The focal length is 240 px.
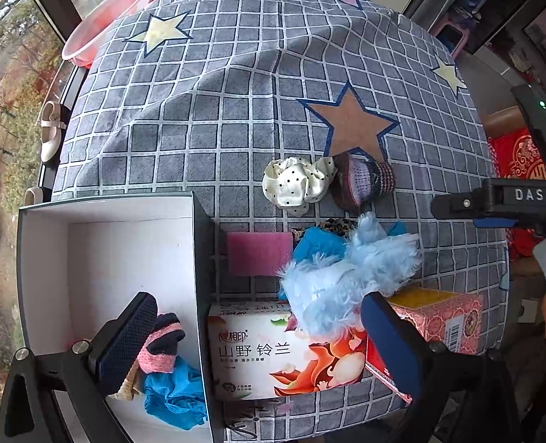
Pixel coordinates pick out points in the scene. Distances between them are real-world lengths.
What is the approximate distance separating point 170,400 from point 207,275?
152 millimetres

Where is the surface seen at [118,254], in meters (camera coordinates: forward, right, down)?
(0.247, -0.184, 0.040)

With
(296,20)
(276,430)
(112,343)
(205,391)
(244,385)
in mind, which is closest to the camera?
(112,343)

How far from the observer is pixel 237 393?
188 mm

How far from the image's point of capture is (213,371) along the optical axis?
18.9 cm

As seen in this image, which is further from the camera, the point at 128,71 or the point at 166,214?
the point at 128,71

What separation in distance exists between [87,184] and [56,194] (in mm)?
74

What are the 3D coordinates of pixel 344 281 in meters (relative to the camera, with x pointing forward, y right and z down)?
(0.181, 0.056, 0.047)

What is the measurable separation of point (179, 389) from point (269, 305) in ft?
0.427

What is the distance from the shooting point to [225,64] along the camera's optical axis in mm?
282

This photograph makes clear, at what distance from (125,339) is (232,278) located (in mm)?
194

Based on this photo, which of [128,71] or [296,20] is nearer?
[128,71]

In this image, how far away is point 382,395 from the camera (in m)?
0.256

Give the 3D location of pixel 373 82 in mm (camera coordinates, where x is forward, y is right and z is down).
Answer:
(336, 170, -231)

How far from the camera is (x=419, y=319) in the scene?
0.458 feet

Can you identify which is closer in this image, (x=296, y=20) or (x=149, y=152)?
(x=149, y=152)

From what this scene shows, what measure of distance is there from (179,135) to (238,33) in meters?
0.211

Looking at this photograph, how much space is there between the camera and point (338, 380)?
0.201 metres

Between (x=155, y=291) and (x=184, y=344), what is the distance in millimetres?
71

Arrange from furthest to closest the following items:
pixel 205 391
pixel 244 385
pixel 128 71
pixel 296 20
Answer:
1. pixel 296 20
2. pixel 128 71
3. pixel 244 385
4. pixel 205 391

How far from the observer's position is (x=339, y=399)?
25.1cm

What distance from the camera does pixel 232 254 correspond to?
0.811 feet

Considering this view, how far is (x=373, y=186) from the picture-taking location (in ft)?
0.838
